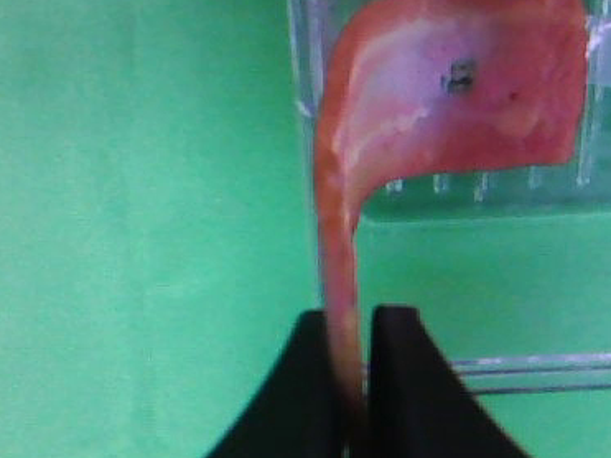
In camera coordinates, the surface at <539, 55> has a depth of 16.3 centimeters.
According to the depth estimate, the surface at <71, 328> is 21.5 centimeters from the camera.
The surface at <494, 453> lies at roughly 8.1 centimeters from the camera.
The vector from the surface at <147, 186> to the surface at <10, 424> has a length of 8.7 centimeters.
